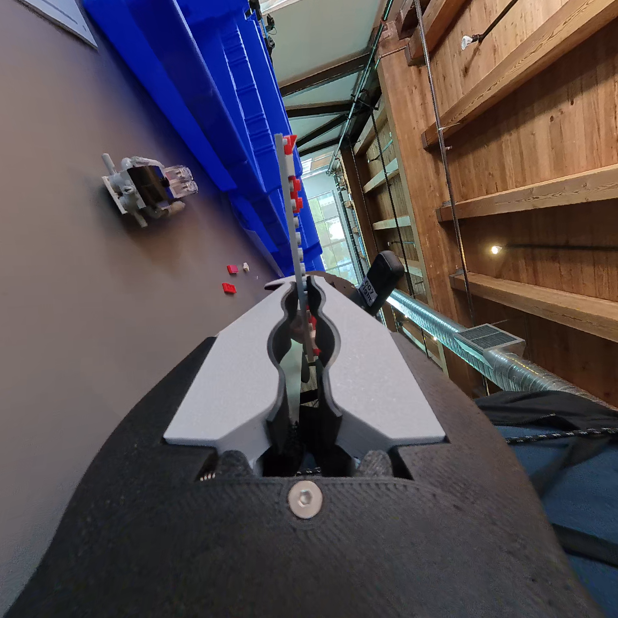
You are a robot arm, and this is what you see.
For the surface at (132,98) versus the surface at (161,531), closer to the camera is the surface at (161,531).
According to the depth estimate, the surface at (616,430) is 10.5 inches from the camera.
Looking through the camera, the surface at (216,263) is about 9.7 inches away.
